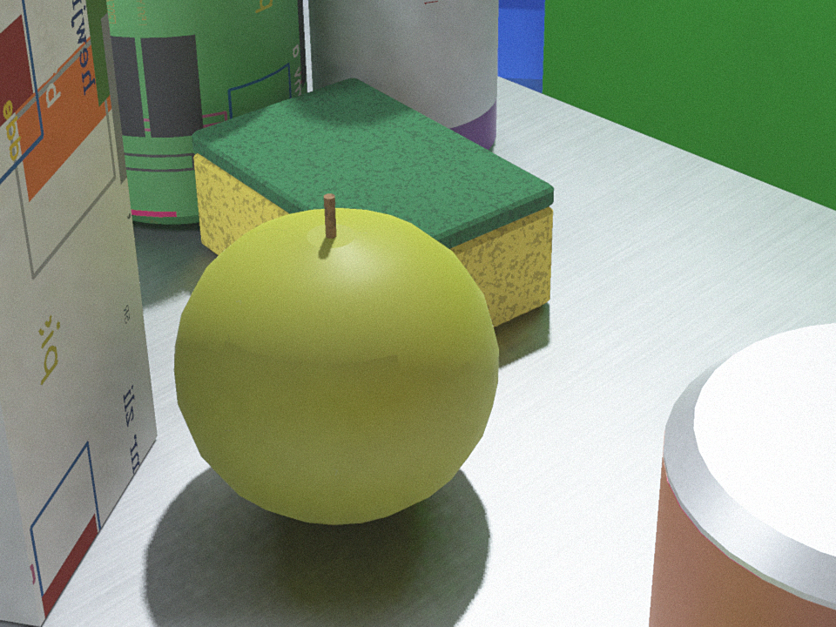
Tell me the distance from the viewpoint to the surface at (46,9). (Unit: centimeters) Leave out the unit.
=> 34.9
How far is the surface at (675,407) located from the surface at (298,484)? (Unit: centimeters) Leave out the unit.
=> 14.7
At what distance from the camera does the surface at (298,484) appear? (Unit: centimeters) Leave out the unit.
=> 38.1
